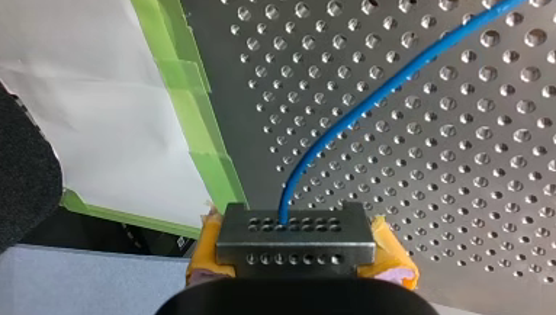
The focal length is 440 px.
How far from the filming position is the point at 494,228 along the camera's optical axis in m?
0.303

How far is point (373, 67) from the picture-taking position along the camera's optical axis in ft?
0.856

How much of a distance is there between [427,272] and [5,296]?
0.623m

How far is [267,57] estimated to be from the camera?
291mm

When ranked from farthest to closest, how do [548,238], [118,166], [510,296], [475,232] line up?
[118,166]
[510,296]
[475,232]
[548,238]

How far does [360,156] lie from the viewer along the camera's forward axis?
1.020 ft

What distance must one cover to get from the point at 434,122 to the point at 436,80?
0.030m

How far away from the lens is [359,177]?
326 mm

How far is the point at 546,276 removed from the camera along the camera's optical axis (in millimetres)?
311

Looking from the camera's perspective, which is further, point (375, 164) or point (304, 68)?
point (375, 164)

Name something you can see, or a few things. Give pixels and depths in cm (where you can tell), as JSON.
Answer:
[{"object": "blue cable", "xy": [362, 109]}, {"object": "perforated table", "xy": [501, 174], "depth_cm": 27.3}, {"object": "small metal block", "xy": [296, 238]}]

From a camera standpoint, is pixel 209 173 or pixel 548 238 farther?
pixel 209 173

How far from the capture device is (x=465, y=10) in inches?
8.58

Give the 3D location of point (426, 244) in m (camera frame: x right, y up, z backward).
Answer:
(0.118, -0.069, -0.344)

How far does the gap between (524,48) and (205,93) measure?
0.215 metres

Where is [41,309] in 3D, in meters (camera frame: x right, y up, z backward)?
(-0.353, -0.228, -0.656)

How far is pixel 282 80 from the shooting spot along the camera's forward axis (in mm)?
297

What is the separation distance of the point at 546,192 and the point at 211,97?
0.780 ft
